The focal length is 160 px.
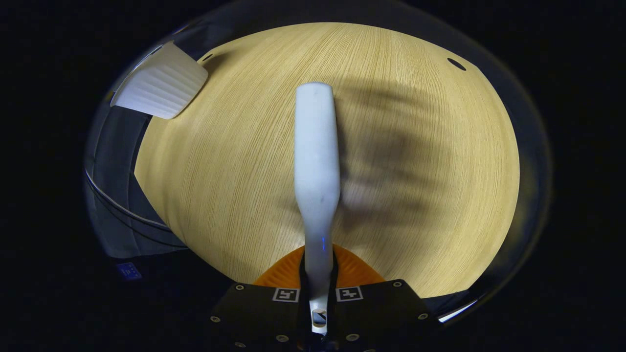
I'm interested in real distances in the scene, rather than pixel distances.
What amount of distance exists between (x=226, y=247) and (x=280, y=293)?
15.0cm

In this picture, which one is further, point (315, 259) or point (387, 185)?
point (387, 185)

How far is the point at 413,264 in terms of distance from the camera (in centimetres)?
13.3

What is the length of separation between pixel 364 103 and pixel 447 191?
0.148 meters

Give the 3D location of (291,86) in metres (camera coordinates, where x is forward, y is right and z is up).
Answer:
(0.162, -0.027, 0.133)

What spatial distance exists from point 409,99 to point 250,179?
0.221m

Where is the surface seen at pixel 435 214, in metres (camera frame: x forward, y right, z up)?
(0.132, 0.136, -0.044)

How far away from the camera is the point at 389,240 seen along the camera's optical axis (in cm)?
14.3

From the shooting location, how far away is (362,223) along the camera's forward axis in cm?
14.9

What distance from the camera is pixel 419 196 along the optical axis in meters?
0.138

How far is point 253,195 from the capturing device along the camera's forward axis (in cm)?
16.3

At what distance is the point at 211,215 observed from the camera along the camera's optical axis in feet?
0.573

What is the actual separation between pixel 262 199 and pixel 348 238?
0.102 metres

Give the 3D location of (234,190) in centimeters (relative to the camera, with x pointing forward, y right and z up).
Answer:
(16.8, -9.3, -1.4)

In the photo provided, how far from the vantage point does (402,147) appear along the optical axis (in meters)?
0.143

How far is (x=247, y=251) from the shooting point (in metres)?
0.163

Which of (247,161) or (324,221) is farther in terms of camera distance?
(247,161)

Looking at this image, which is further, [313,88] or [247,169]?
[247,169]

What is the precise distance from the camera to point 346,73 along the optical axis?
0.152 meters

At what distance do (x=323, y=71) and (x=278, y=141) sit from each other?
0.406 feet

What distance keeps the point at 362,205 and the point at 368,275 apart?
80 millimetres
